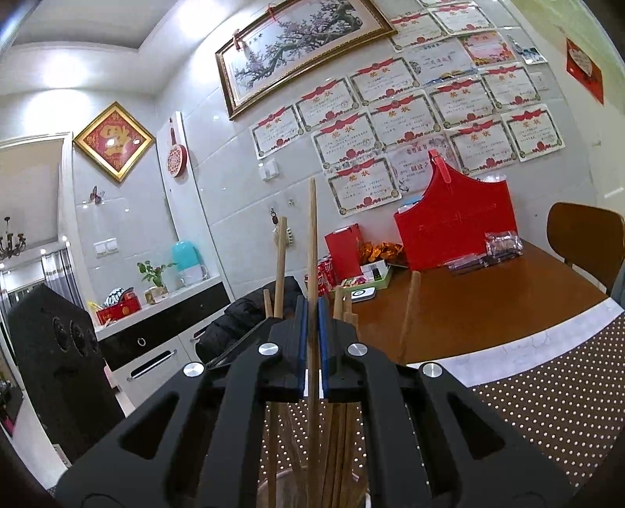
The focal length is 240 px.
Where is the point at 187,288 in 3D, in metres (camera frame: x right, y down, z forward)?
(-0.729, 0.275, 1.249)

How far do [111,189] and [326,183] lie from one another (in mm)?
1356

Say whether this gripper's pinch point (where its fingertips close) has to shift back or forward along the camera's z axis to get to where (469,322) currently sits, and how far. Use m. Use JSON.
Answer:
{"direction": "forward", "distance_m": 0.231}

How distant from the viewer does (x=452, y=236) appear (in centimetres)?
66.9

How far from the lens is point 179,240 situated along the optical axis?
1.52 meters

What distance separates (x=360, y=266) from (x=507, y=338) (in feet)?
2.09

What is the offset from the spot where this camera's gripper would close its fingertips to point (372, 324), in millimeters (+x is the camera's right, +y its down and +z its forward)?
(135, 155, 392)

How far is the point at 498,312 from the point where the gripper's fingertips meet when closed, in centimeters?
41.2

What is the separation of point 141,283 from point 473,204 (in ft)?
5.12

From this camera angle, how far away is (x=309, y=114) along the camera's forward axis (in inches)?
39.04

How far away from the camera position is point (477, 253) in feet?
2.05

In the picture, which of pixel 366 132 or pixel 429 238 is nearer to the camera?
pixel 429 238

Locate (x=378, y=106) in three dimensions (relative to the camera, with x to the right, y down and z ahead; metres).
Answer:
(0.270, -0.555, 0.858)

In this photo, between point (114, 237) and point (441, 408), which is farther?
point (114, 237)

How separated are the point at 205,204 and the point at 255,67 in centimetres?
86.8

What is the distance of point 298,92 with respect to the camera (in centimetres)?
98.6

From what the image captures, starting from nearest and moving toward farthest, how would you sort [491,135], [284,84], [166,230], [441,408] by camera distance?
[441,408], [491,135], [284,84], [166,230]

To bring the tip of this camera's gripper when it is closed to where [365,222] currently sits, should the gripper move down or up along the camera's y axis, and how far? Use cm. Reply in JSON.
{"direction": "up", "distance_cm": 11.4}

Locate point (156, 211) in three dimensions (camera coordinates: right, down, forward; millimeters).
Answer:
(-1091, -207, 1416)

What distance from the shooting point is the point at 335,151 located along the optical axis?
98.2cm

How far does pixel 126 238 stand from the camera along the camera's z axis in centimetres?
117.1

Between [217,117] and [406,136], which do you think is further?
[217,117]

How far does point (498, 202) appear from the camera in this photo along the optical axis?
0.58 meters

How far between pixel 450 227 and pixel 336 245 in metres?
0.43

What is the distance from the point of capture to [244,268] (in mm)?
1344

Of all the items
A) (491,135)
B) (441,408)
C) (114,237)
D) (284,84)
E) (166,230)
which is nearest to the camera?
(441,408)

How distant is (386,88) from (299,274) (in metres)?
0.95
